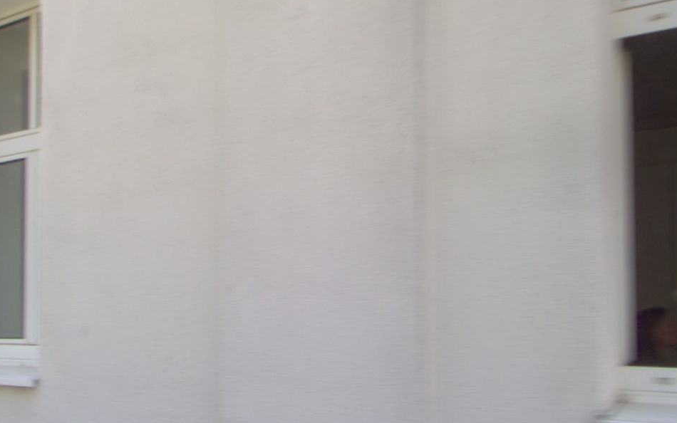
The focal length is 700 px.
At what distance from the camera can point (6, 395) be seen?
3.68 m

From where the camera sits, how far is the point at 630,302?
2.69 meters

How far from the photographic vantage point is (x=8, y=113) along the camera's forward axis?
494 cm

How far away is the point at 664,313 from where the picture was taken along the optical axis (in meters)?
3.72

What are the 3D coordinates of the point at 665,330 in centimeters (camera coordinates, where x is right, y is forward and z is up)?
(178, 386, -63)

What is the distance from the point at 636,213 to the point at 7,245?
13.2ft

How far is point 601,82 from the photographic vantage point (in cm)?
241

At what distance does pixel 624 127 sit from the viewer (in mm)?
2769

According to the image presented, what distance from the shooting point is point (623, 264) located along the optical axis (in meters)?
2.66

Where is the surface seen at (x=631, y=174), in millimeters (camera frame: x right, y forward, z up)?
(1058, 2625, 117)

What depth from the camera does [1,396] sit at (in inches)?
146

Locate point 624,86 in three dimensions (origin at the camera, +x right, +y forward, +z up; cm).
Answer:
(108, 280, 45)

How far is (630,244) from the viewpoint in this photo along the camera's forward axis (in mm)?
2708
